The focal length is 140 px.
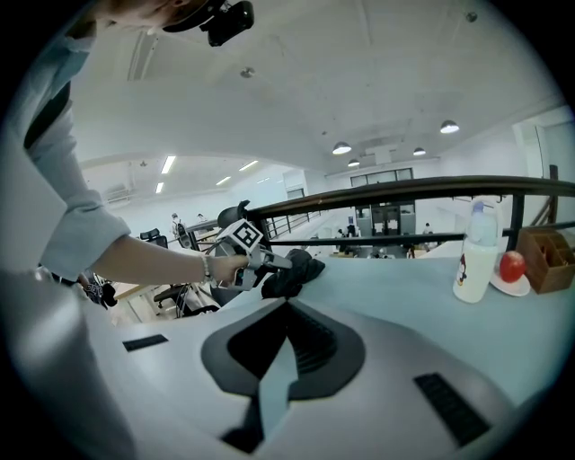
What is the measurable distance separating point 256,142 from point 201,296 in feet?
10.275

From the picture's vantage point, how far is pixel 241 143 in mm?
2320

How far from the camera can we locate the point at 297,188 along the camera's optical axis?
5594 millimetres

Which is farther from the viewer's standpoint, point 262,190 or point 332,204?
point 262,190

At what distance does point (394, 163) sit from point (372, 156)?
1150mm

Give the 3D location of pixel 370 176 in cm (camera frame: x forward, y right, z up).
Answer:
(586.2, 400.4, 271.9)

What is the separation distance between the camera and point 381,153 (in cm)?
459.6

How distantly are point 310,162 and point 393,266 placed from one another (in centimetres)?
516.9

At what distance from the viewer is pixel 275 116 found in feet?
9.242

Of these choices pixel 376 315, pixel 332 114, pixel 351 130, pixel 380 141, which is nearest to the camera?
pixel 376 315

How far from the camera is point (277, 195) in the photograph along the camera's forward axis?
570.9 centimetres

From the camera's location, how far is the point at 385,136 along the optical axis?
411.9 centimetres

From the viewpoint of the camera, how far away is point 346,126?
141.68 inches

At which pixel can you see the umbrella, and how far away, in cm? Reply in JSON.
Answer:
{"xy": [295, 268], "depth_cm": 41.1}

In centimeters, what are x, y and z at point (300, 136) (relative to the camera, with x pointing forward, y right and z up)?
(386.4, 34.5, 310.3)

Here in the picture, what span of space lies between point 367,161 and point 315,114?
3.884 m

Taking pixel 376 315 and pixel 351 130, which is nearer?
pixel 376 315

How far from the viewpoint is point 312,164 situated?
4.888m
